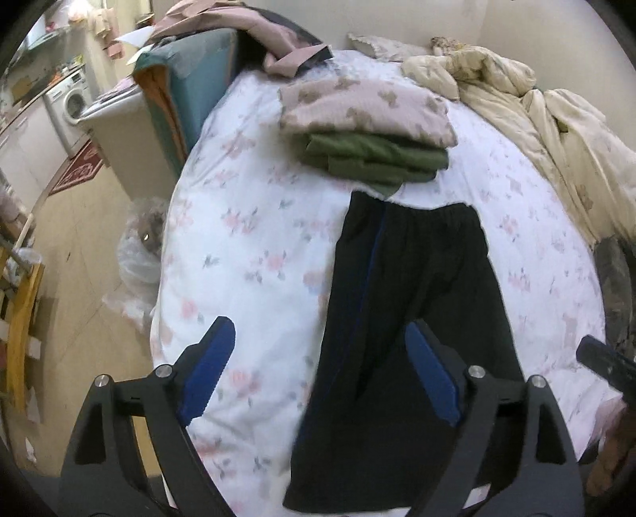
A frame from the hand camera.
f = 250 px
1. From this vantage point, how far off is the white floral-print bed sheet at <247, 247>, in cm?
That's 28.3 centimeters.
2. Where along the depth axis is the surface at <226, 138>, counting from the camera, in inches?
15.1 inches from the camera.
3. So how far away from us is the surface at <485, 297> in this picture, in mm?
Roughly 262 millimeters.
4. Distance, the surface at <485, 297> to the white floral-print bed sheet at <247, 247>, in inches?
roughly 12.2 inches
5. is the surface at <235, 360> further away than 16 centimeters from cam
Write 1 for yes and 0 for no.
1
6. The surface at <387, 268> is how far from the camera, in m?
It's 0.274 meters away.
